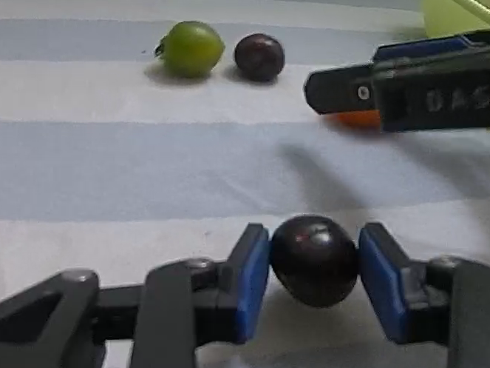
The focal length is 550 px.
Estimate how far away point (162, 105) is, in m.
0.255
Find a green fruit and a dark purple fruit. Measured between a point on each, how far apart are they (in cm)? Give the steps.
Green fruit: at (191, 49), depth ≈ 27.1 cm
Dark purple fruit: at (315, 256), depth ≈ 14.4 cm
Gap across the image ≈ 9.3 cm
Depth gap = 27.1 - 14.4 = 12.7 cm
Straight-line distance = √(gap across the image² + depth gap²) = √(9.3² + 12.7²) = 15.7 cm
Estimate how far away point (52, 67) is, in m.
0.263
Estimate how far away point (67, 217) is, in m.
0.180
